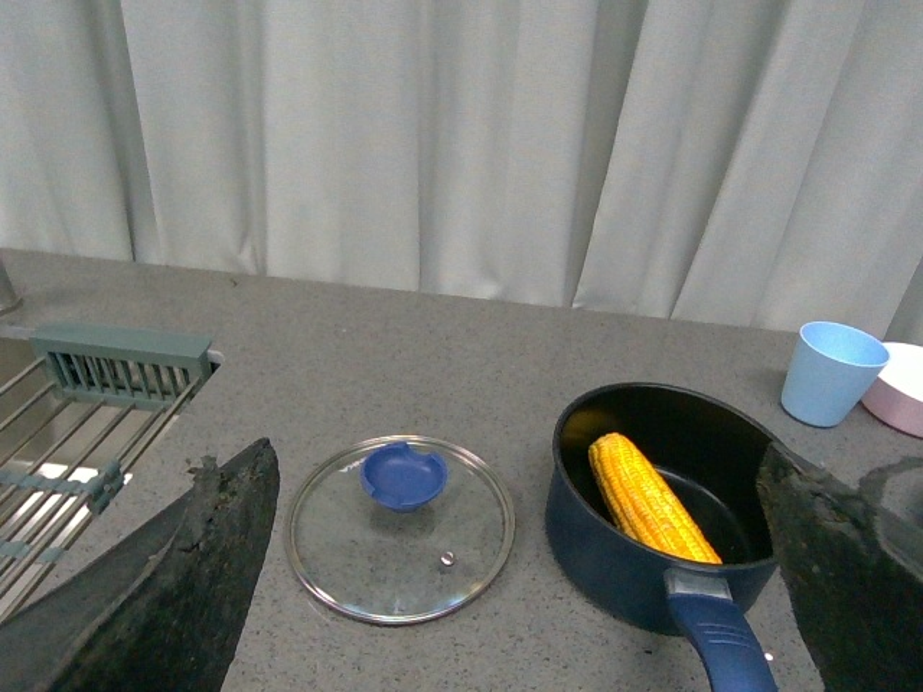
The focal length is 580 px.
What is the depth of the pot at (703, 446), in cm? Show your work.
True span ≈ 17.8 cm
Edges: (661, 385), (661, 632)
Span in pixels = 632 − 385 = 247 px
Distance = focal length × true span ÷ span in pixels = 580 × 17.8 ÷ 247 = 41.8 cm
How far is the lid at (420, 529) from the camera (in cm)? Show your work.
True span ≈ 16.5 cm
Edges: (287, 529), (514, 529)
Span in pixels = 514 − 287 = 227 px
Distance = focal length × true span ÷ span in pixels = 580 × 16.5 ÷ 227 = 42.2 cm
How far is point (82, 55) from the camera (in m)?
0.63
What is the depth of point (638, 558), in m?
0.33
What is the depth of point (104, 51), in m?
0.64
